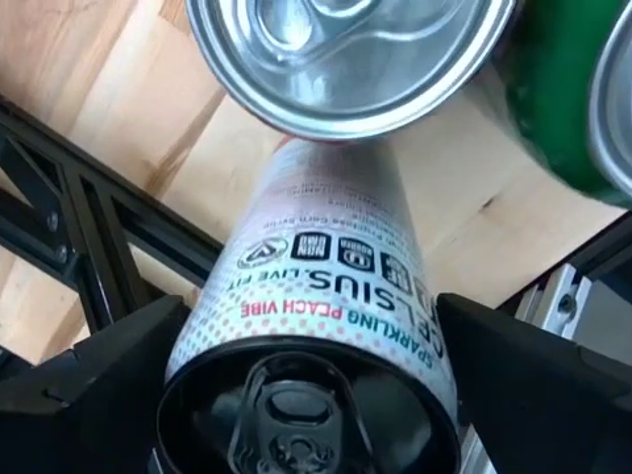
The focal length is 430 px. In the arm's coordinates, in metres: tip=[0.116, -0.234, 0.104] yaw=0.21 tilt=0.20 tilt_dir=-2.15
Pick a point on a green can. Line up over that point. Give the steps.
Green can: at (628, 107)
Spot straight below the gripper: (314, 315)
Error right in the image ≈ 0.052 m
Error up in the image ≈ 0.054 m
Image right, in the arm's axes = (cos(yaw), sin(yaw)) = (cos(0.21), sin(0.21)) = (0.978, 0.208)
Image up, in the arm's axes = (-sin(yaw), cos(yaw)) = (-0.208, 0.978)
Move = error right × image right + error up × image up = 0.052 × (0.978, 0.208) + 0.054 × (-0.208, 0.978) = (0.040, 0.064) m
Target = tip + move = (0.116, -0.234) + (0.040, 0.064) = (0.156, -0.170) m
Length of the move = √(0.040² + 0.064²) = 0.075 m
Lined up to begin with (within 0.02 m)? 0.075 ≥ 0.02, so no
